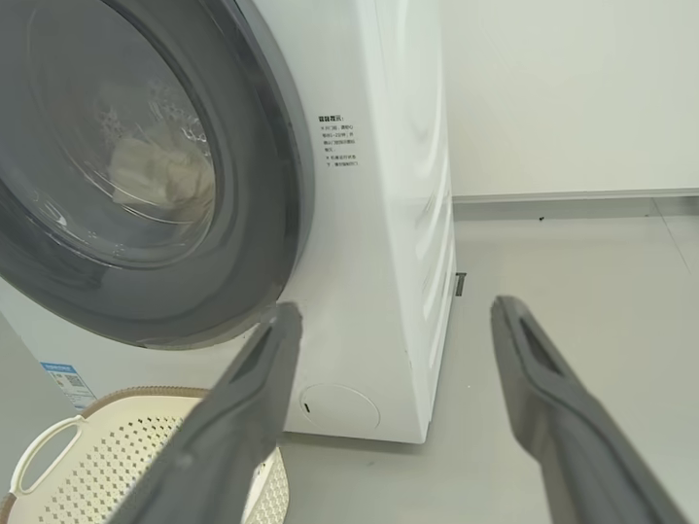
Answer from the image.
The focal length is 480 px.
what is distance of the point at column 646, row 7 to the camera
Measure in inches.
approx. 32.6 in
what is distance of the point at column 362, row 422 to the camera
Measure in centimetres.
approx. 64.3 cm
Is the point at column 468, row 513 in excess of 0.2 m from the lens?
yes
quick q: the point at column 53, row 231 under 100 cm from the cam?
yes
